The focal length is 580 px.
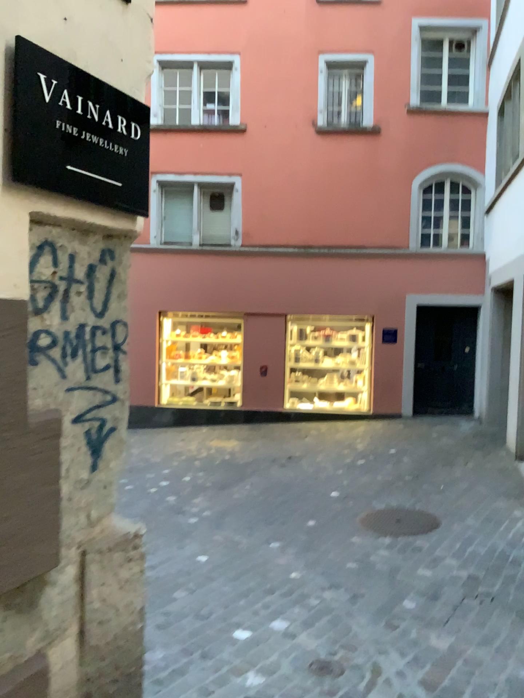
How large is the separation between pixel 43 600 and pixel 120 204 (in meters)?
1.33

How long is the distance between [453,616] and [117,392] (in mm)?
2575

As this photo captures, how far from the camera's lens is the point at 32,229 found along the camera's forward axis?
1772 millimetres

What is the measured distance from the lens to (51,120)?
1711mm

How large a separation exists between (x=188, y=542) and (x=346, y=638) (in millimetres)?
1901

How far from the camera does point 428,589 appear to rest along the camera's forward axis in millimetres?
3861

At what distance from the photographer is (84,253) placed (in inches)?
78.3

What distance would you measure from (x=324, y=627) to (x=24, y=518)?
2181 mm

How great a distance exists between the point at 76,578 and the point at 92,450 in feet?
1.43

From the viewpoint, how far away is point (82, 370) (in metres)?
2.01

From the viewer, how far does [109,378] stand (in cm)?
214

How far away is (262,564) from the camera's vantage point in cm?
428

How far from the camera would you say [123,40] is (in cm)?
203

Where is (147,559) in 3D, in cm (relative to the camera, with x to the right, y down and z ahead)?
(-86, 164, 440)

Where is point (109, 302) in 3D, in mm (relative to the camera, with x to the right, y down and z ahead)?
(-548, -140, 2105)

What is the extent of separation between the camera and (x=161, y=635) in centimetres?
315

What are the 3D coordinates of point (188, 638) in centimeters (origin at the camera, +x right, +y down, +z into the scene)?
(-39, 159, 312)
